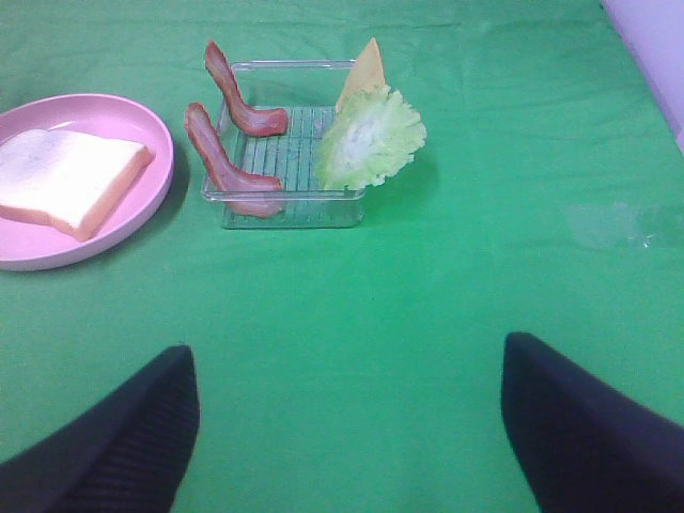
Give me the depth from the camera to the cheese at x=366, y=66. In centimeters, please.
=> About 49.9 centimeters
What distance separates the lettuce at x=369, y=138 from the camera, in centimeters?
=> About 45.0 centimeters
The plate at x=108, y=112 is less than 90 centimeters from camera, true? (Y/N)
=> Y
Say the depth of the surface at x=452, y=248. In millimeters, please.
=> About 443 millimeters
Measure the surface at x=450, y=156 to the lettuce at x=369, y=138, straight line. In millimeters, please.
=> About 104 millimeters
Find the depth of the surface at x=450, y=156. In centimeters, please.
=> About 51.5 centimeters
